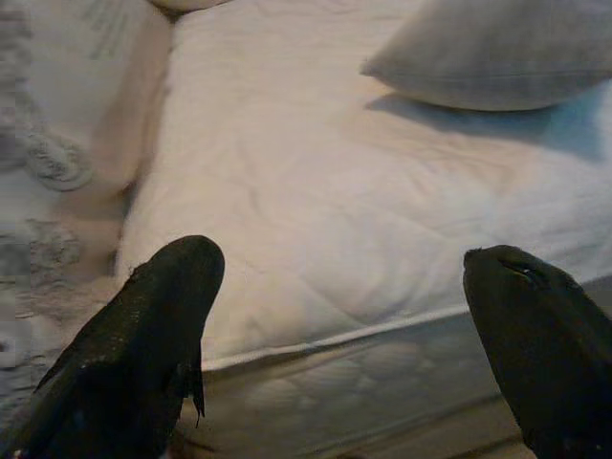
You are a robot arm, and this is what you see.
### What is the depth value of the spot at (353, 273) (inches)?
16.3

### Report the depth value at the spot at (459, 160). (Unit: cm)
46.1

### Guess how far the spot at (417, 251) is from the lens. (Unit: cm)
41.8

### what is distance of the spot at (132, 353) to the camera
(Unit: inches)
2.4

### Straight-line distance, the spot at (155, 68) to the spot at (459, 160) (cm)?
71.8

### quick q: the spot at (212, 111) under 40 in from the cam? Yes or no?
yes

